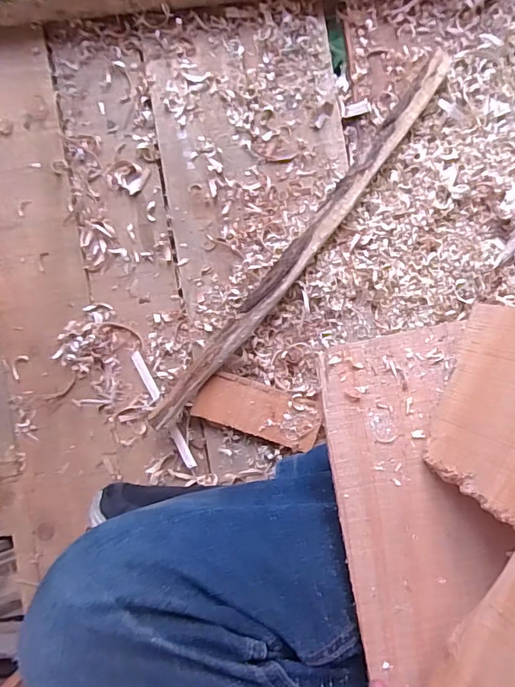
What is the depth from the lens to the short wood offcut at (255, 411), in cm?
45.9
